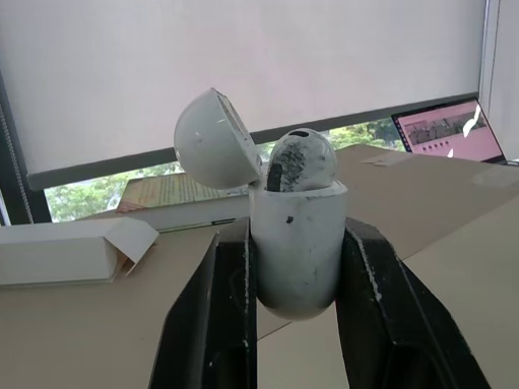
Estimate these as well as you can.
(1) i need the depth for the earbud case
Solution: Estimated at 7.7 cm.
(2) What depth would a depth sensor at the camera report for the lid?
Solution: It's roughly 7.9 cm from the lens.
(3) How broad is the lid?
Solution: 1.6 cm
